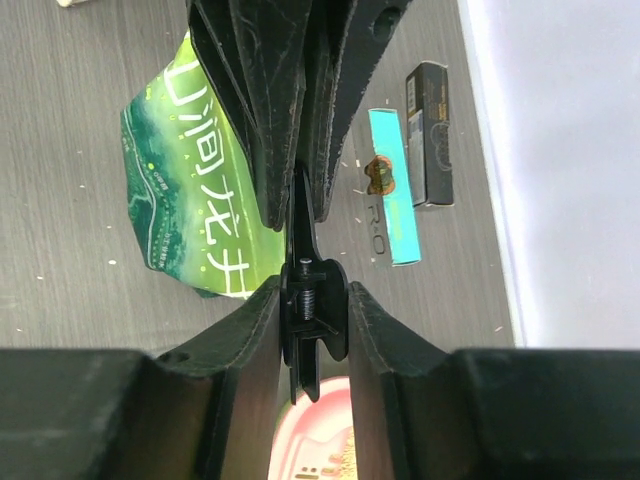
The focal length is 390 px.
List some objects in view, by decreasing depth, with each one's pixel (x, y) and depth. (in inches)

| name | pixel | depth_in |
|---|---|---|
| black box | [427, 88] | 19.7 |
| pink plate | [311, 439] | 13.8 |
| green snack bag | [194, 214] | 11.3 |

